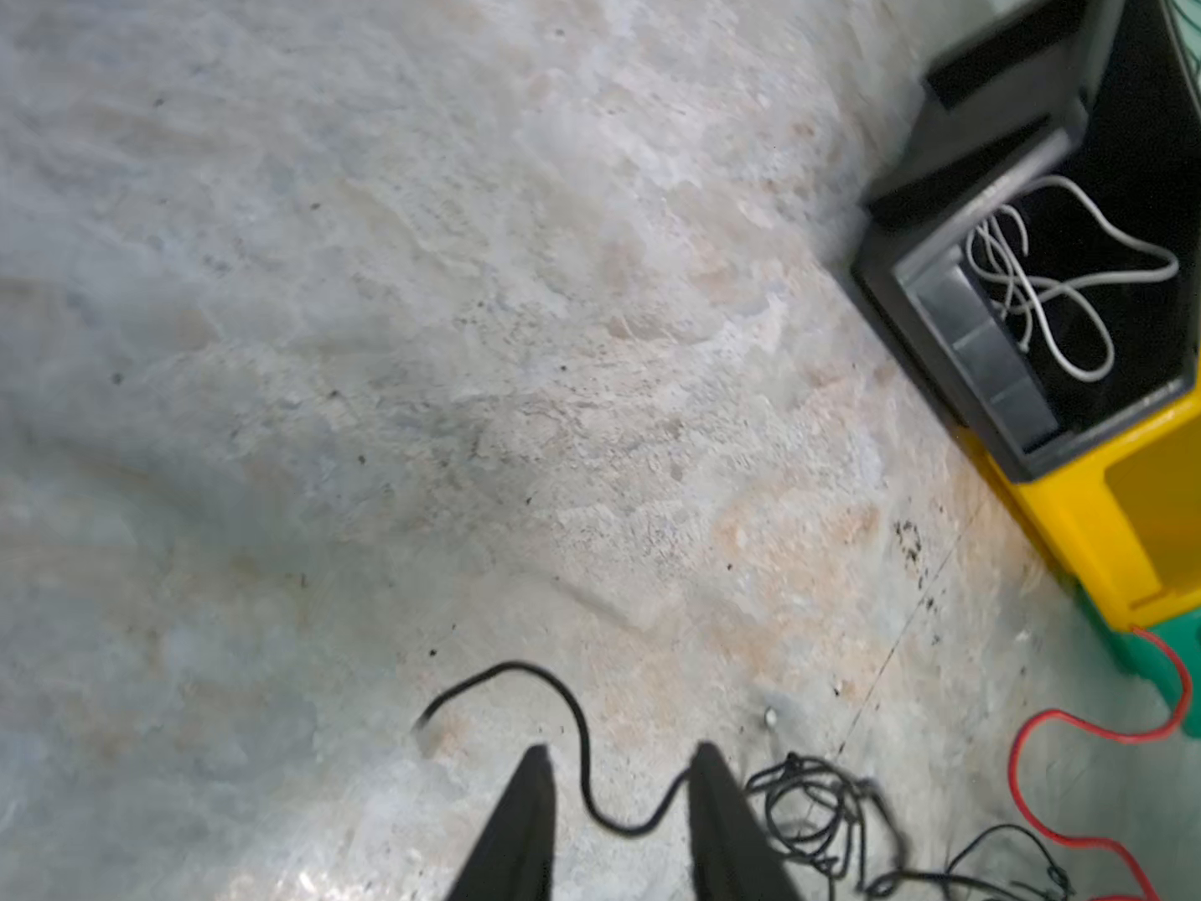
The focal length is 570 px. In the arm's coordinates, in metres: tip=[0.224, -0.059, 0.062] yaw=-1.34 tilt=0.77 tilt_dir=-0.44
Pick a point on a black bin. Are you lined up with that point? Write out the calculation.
Black bin: at (1063, 93)
Spot straight below the gripper: (491, 682)
Gap right in the picture ≈ 0.157 m
Gap up in the picture ≈ 0.162 m
Picture right, in the arm's axes = (cos(yaw), sin(yaw)) = (cos(-1.34), sin(-1.34)) = (0.229, -0.973)
Picture up, in the arm's axes = (-sin(yaw), cos(yaw)) = (0.973, 0.229)
Move = gap right * picture right + gap up * picture up = 0.157 * (0.229, -0.973) + 0.162 * (0.973, 0.229) = (0.194, -0.116) m
Target = tip + move = (0.224, -0.059) + (0.194, -0.116) = (0.418, -0.175) m
Distance to move = sqrt(0.194^2 + (-0.116)^2) = 0.226 m
Lined up (within 0.02 m)? 0.226 >= 0.02, so no
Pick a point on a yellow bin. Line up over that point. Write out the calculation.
Yellow bin: at (1152, 516)
Spot straight below the gripper: (491, 682)
Gap right in the picture ≈ 0.350 m
Gap up in the picture ≈ 0.036 m
Picture right, in the arm's axes = (cos(yaw), sin(yaw)) = (cos(-1.34), sin(-1.34)) = (0.229, -0.973)
Picture up, in the arm's axes = (-sin(yaw), cos(yaw)) = (0.973, 0.229)
Move = gap right * picture right + gap up * picture up = 0.350 * (0.229, -0.973) + 0.036 * (0.973, 0.229) = (0.115, -0.332) m
Target = tip + move = (0.224, -0.059) + (0.115, -0.332) = (0.339, -0.391) m
Distance to move = sqrt(0.115^2 + (-0.332)^2) = 0.351 m
Lined up before moving (within 0.02 m)? 0.351 >= 0.02, so no
